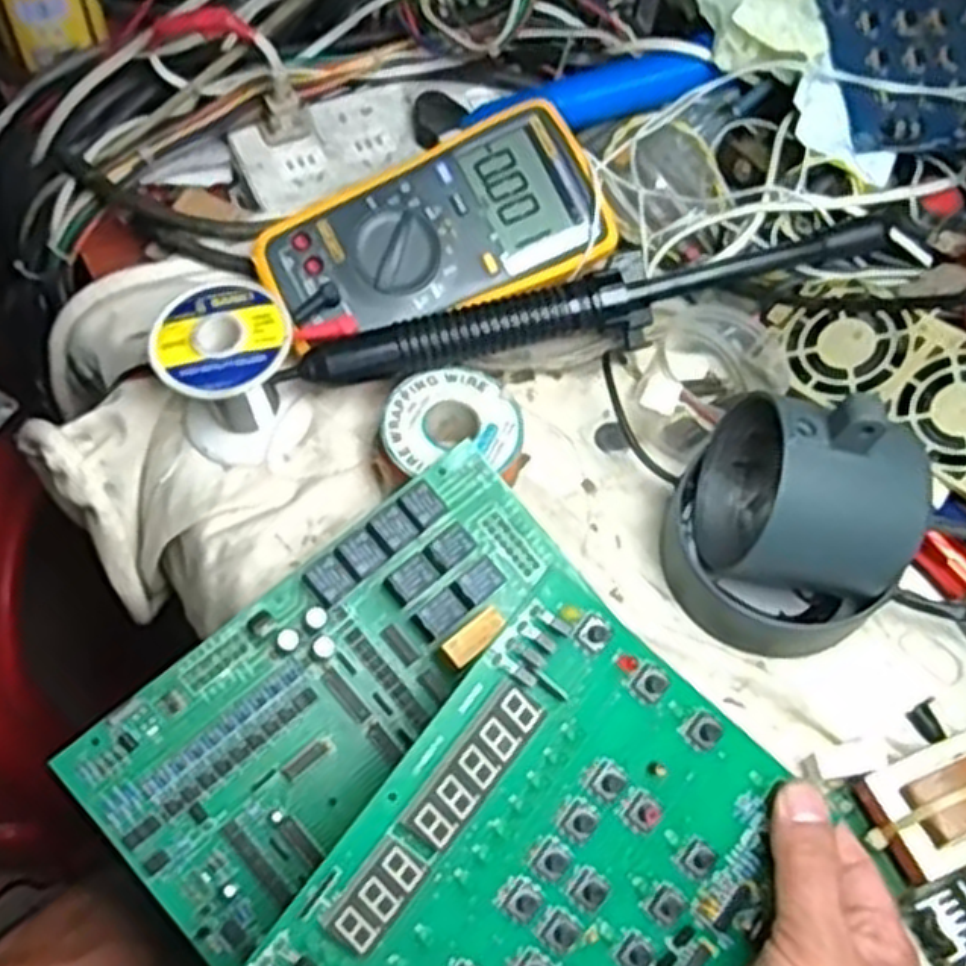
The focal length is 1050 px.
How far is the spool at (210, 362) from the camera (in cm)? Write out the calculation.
Endpoints: (228, 280), (228, 466)
True span ~ 9.0 cm
Span in the image = 466 - 280 = 186 px
Depth = focal length * true span / span in the image = 1050 * 9.0 / 186 = 50.8 cm
